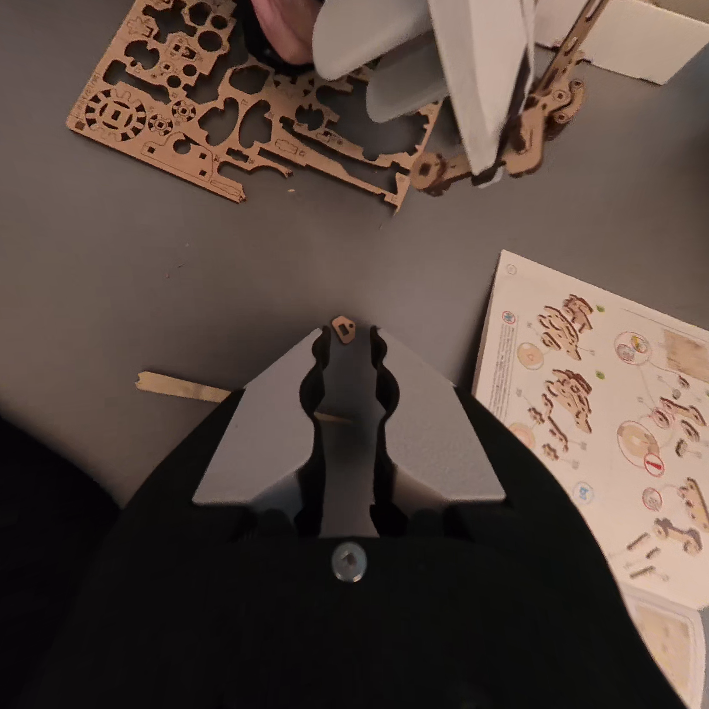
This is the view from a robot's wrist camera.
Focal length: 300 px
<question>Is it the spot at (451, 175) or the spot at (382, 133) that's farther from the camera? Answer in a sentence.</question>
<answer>Of the spot at (451, 175) and the spot at (382, 133), the camera is farther from the spot at (382, 133).</answer>
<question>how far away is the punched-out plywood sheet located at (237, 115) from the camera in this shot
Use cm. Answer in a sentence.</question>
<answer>The punched-out plywood sheet located at (237, 115) is at a depth of 17cm.</answer>
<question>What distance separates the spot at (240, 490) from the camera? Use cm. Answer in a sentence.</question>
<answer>Looking through the camera, the spot at (240, 490) is about 7cm away.</answer>
